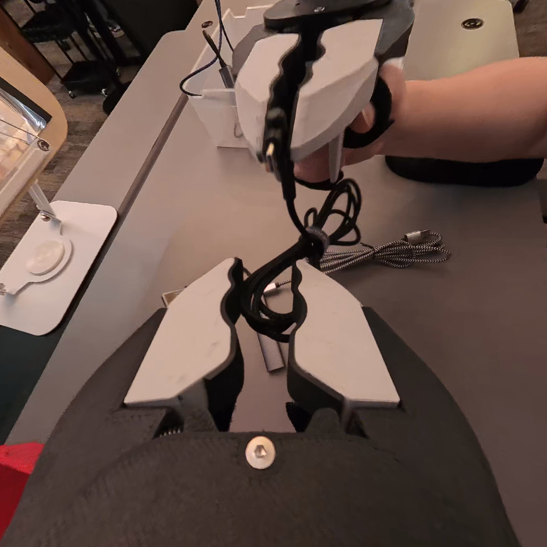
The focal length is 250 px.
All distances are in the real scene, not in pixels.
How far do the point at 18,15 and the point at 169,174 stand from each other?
4665 mm

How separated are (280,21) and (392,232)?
0.840 ft

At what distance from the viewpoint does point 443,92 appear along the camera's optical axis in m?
0.25

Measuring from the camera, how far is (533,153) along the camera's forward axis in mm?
302

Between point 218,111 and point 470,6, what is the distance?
21.48 inches

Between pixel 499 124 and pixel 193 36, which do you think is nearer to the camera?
pixel 499 124

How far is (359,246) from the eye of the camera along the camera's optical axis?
332 millimetres

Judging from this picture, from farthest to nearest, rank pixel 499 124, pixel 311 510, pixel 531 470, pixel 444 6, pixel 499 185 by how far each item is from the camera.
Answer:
pixel 444 6
pixel 499 185
pixel 499 124
pixel 531 470
pixel 311 510

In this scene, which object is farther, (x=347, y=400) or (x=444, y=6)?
(x=444, y=6)

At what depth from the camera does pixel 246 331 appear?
0.998 feet

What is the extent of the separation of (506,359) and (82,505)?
34.4 cm

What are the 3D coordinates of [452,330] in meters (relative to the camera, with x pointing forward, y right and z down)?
(0.272, 0.193, 0.062)

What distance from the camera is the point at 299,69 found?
0.434 ft

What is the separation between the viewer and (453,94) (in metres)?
0.25

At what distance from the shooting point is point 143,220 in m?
0.40

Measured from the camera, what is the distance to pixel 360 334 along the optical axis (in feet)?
0.27

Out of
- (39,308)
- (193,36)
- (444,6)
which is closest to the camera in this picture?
(39,308)

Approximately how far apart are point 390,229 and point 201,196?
0.29 meters

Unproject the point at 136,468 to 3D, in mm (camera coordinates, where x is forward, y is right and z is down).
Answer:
(46, -26, 37)

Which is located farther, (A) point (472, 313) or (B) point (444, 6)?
(B) point (444, 6)

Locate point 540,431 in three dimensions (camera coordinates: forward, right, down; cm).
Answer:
(22.7, 24.0, 14.3)

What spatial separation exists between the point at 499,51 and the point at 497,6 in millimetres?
139

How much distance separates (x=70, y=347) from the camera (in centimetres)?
33.0
